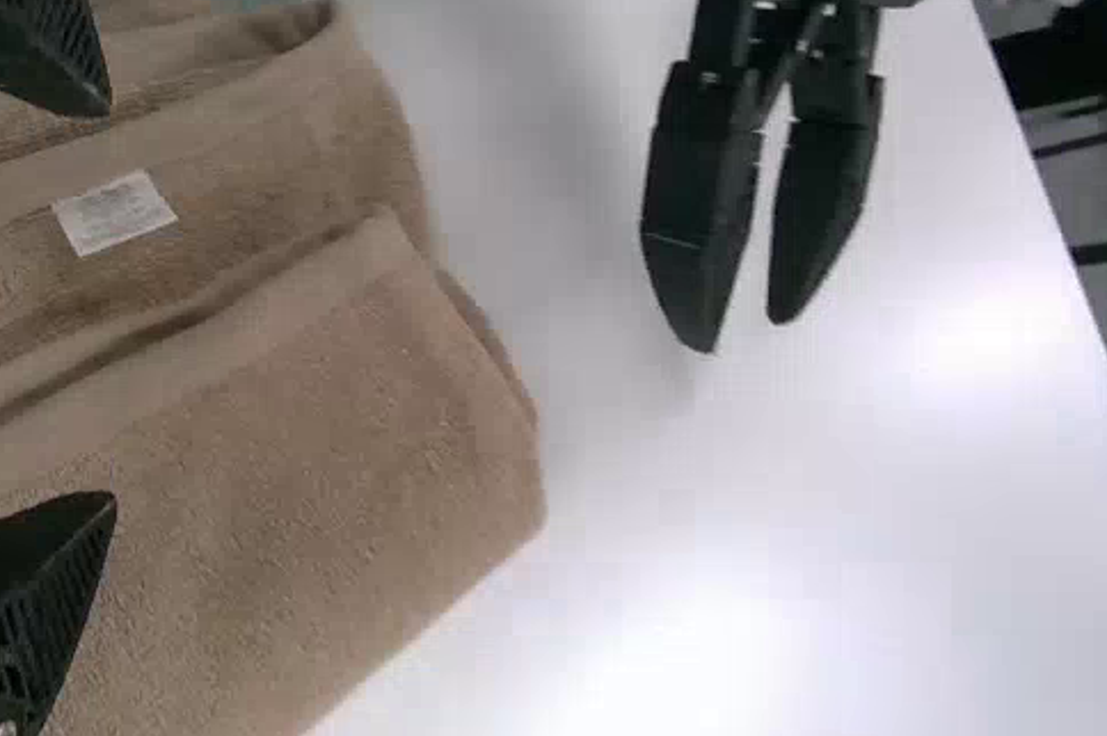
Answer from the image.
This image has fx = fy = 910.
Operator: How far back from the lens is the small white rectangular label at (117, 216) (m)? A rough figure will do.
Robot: 0.26 m
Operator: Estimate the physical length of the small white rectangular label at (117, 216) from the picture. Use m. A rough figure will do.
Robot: 0.03 m
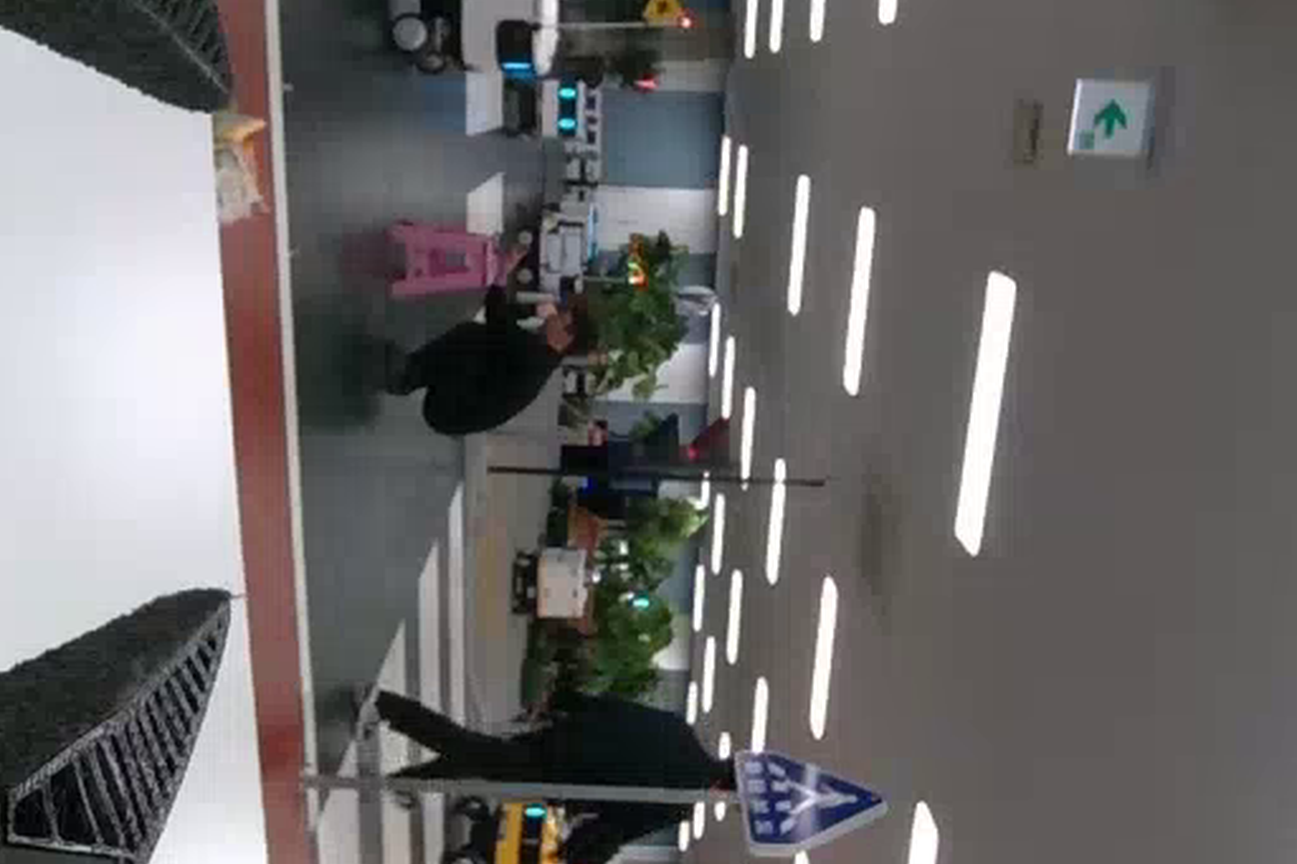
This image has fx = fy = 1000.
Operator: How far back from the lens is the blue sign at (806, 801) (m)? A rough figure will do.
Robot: 3.41 m
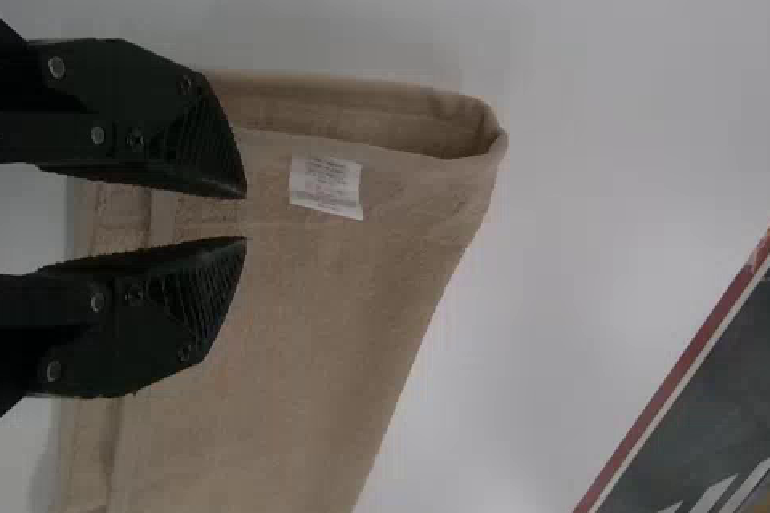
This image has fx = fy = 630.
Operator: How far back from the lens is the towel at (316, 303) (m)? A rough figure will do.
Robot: 0.31 m
